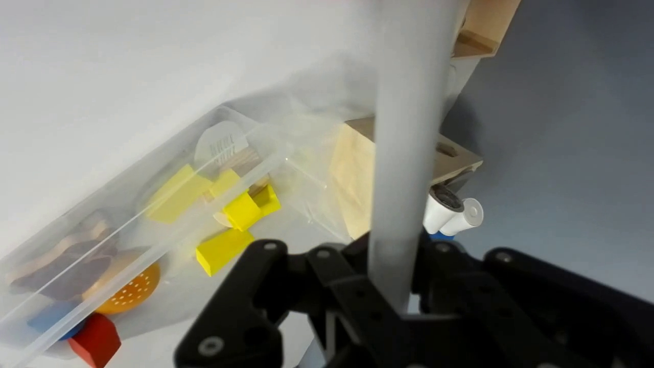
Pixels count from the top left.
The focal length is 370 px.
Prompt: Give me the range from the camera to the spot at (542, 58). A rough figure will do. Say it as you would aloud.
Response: Twenty-four inches

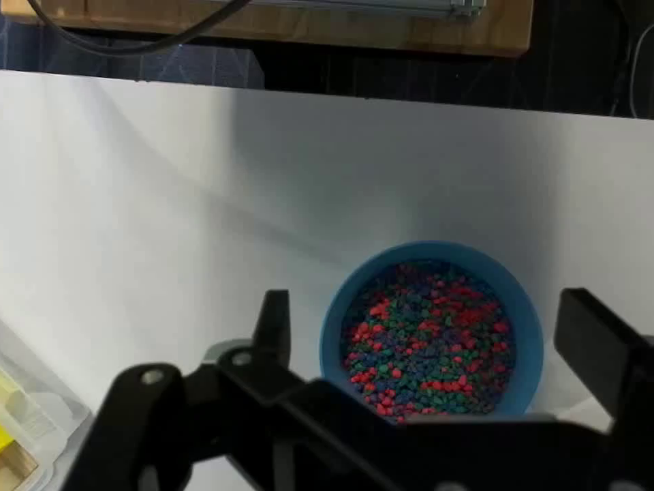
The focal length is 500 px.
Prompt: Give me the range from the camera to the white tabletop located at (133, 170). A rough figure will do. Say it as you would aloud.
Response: Eighteen inches

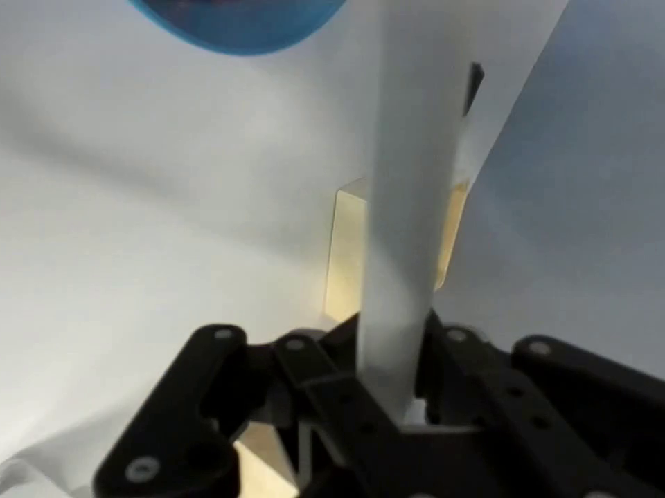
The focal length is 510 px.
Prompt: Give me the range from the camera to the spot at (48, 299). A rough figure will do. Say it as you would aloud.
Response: Ten inches

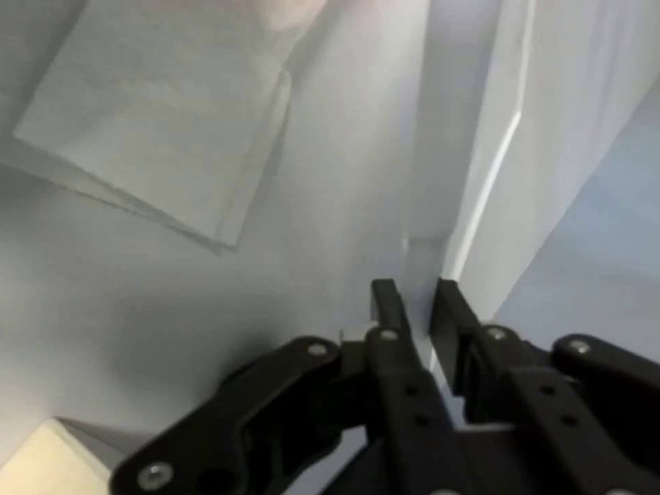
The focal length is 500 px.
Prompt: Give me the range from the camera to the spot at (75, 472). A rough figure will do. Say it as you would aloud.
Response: Six inches

